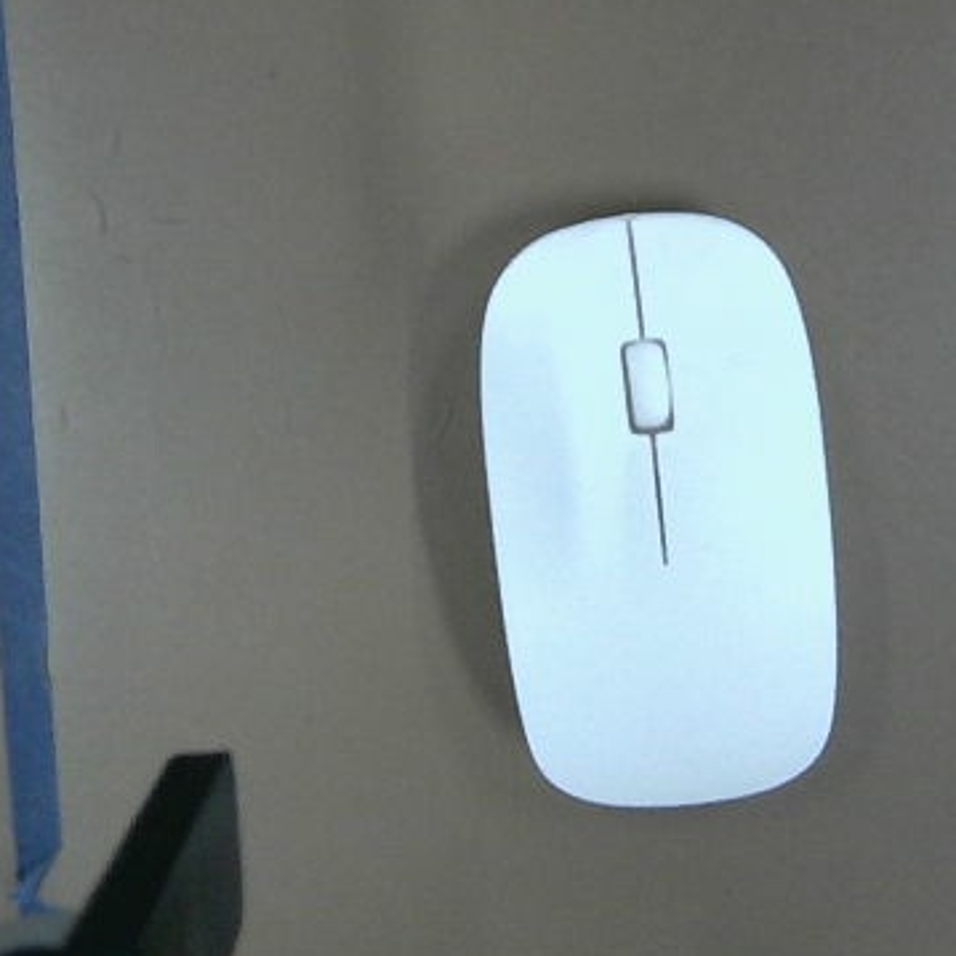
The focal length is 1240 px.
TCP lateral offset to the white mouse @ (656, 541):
0.012 meters right.
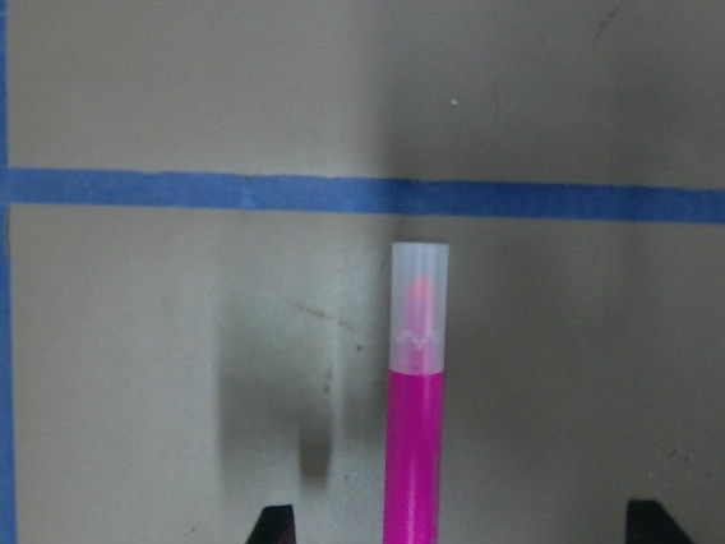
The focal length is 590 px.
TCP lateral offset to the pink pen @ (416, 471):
0.011 meters left.
